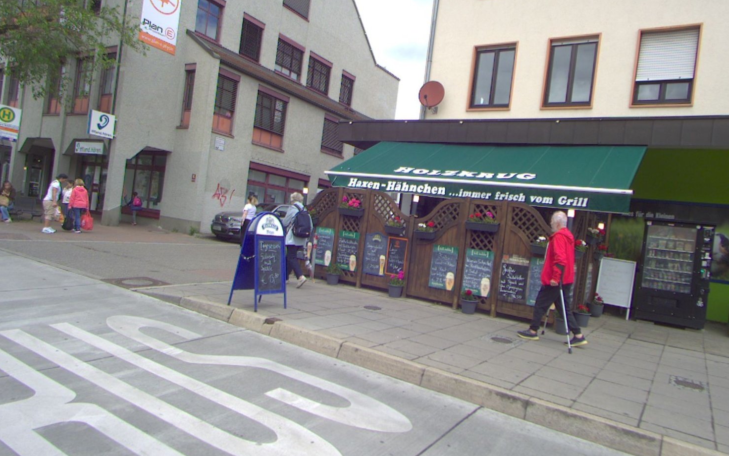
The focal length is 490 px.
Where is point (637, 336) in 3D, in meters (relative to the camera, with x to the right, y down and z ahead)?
(4.42, 1.69, 7.77)

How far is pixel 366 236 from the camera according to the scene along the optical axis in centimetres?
956

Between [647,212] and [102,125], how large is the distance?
56.4 feet

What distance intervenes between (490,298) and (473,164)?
2.82m

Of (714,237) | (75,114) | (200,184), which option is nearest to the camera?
(714,237)

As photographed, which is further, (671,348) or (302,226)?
(302,226)

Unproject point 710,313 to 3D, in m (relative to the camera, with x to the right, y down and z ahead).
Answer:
(7.14, 1.70, 9.82)

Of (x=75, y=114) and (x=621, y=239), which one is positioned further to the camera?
(x=75, y=114)

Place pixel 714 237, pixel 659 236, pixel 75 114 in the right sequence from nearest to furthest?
pixel 714 237
pixel 659 236
pixel 75 114

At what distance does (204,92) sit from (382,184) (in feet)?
39.9

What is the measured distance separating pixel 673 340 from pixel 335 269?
19.8ft

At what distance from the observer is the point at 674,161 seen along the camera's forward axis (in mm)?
10344

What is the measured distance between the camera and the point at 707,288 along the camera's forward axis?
8.59 m

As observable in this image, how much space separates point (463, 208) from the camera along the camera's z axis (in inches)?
334

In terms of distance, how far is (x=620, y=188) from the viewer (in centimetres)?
731

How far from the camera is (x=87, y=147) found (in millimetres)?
19267

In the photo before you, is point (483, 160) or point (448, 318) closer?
point (448, 318)

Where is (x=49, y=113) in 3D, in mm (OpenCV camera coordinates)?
(-13502, -4739, 21477)

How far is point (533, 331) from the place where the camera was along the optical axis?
665 centimetres

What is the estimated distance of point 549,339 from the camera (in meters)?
6.73

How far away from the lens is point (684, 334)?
8375 millimetres

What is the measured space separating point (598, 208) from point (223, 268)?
7.60 m

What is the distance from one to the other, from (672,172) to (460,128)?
4.67m
